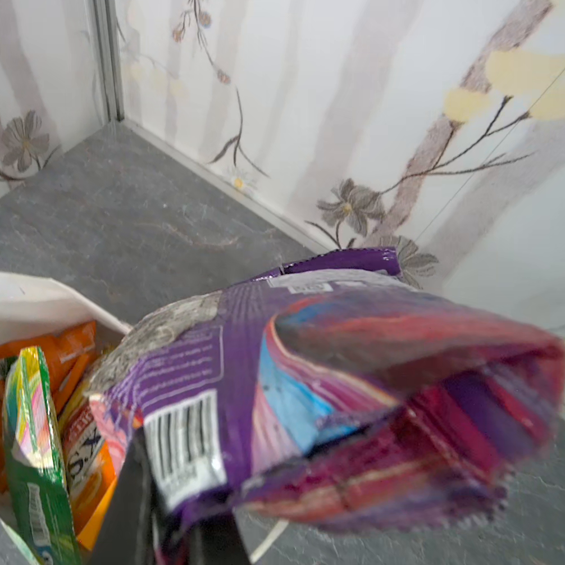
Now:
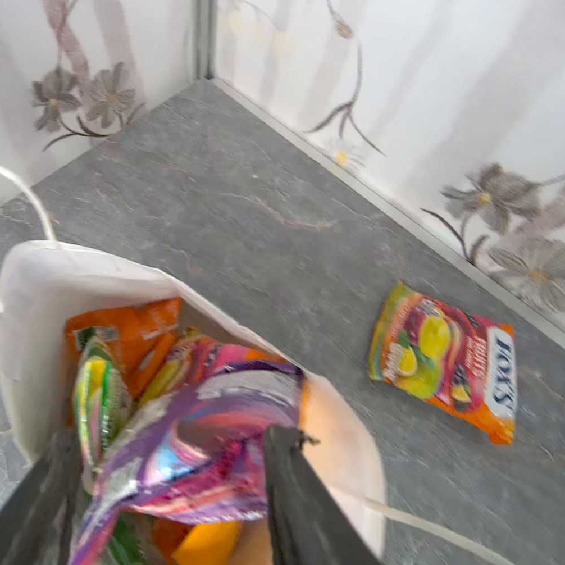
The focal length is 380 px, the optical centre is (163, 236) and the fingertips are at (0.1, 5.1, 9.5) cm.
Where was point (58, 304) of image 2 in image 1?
out of view
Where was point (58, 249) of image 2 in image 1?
out of view
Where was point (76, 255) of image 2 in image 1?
out of view
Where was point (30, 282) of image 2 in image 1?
out of view
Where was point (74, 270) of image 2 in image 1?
out of view
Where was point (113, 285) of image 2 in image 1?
[25, 311]
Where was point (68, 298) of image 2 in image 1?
out of view
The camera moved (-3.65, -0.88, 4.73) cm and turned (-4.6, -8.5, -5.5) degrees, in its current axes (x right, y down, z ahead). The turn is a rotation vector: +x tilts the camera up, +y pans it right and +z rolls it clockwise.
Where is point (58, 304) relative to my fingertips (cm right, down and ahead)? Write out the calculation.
Match in image 1: out of view, so can't triangulate
Depth by eye ≈ 31.5 cm
Right of the camera ≈ -8.7 cm
Down from the camera ≈ 5.3 cm
From the fingertips = (right, down, depth) − fingertips = (-8.7, 5.3, 31.5) − (0.1, 5.1, 9.5) = (-8.8, 0.2, 22.0) cm
Between the fingers? no
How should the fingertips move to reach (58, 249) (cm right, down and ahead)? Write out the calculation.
Match in image 1: out of view, so can't triangulate
Depth by eye ≈ 26.4 cm
Right of the camera = (x − centre x) × depth ÷ focal length = (58 − 163) × 26.4 ÷ 380 = -7.3 cm
Down from the camera = (y − centre y) × depth ÷ focal length = (249 − 236) × 26.4 ÷ 380 = 0.9 cm
From the fingertips = (right, down, depth) − fingertips = (-7.3, 0.9, 26.4) − (0.1, 5.1, 9.5) = (-7.4, -4.2, 16.9) cm
Between the fingers? no
